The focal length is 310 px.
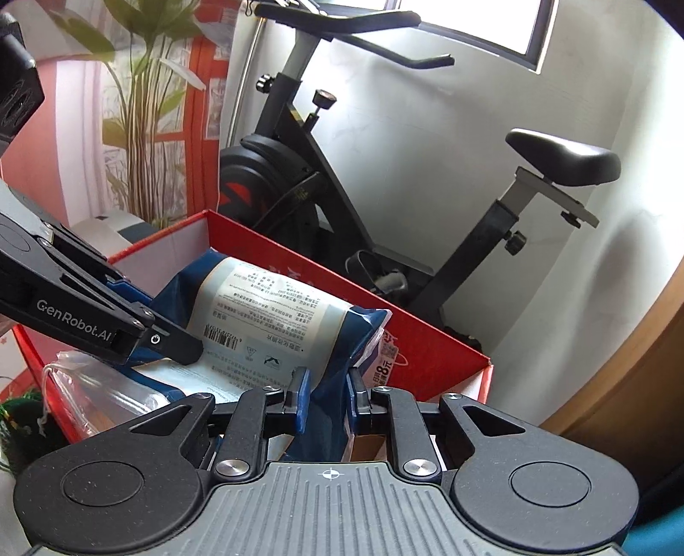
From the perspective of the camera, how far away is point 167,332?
6.08 inches

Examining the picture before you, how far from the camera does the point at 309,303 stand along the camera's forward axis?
164 millimetres

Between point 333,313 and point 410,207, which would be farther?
point 410,207

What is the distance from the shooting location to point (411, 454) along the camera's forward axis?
61 mm

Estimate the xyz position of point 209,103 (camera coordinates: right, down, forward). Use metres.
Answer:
(-0.259, -0.431, 0.576)

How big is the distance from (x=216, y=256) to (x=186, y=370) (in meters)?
0.079

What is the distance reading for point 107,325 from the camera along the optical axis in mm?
95

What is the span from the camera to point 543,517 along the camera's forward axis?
36 mm

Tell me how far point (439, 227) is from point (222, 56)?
77.2 cm

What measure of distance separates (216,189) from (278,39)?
2.047 ft

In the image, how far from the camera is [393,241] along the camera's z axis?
1037mm

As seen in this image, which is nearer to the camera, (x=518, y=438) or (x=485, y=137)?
(x=518, y=438)

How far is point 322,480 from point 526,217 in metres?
0.970

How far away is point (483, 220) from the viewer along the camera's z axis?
1.959ft

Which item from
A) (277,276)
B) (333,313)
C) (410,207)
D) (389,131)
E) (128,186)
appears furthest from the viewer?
(410,207)

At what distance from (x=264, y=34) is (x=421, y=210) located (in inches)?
32.94

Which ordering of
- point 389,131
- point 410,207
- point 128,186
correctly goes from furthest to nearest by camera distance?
point 410,207 → point 389,131 → point 128,186

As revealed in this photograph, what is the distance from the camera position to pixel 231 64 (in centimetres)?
83.4

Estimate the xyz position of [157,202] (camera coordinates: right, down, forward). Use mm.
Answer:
(-369, -210, 607)

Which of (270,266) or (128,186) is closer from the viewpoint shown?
(270,266)

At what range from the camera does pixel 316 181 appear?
734 millimetres

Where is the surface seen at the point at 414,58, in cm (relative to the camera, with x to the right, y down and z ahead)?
(24.8, -68.0, 69.2)

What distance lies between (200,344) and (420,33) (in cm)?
98.0
